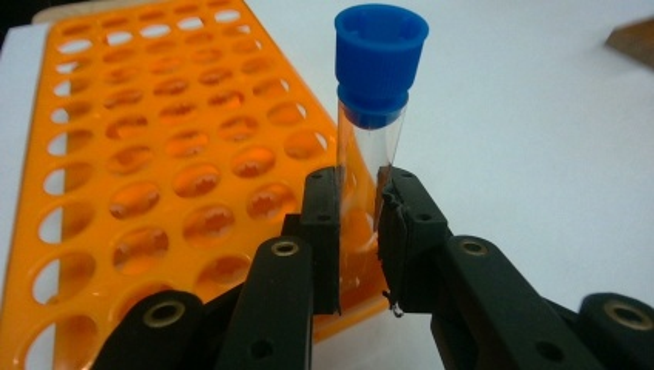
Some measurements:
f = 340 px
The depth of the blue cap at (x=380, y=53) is 2.0 in.
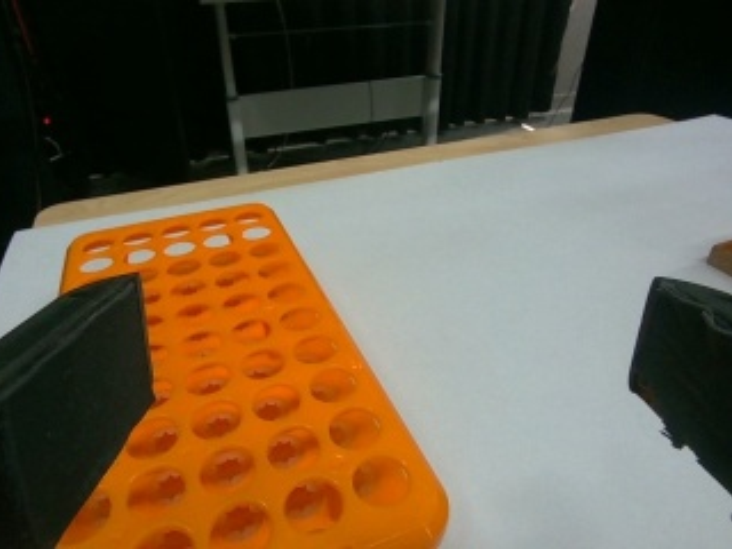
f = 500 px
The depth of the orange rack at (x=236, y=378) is 7.6 in.
